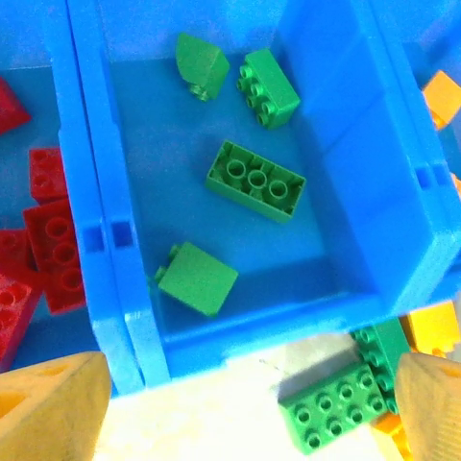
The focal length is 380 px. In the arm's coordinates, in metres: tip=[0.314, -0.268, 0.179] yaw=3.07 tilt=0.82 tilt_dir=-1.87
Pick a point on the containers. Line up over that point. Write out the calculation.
Containers: pixel (123, 240)
Going straight down, the gripper lands at: (203, 343)
Gap right in the image ≈ -0.039 m
Gap up in the image ≈ 0.038 m
Image right, in the arm's axes = (cos(yaw), sin(yaw)) = (cos(3.07), sin(3.07)) = (-0.997, 0.072)
Image up, in the arm's axes = (-sin(yaw), cos(yaw)) = (-0.072, -0.997)
Move = gap right · image right + gap up · image up = -0.039 · (-0.997, 0.072) + 0.038 · (-0.072, -0.997) = (0.036, -0.041) m
Goal = tip + move = (0.314, -0.268) + (0.036, -0.041) = (0.350, -0.309) m
Length of the move = √(0.036² + (-0.041)²) = 0.055 m
Lined up already (within 0.02 m)? 0.055 ≥ 0.02, so no
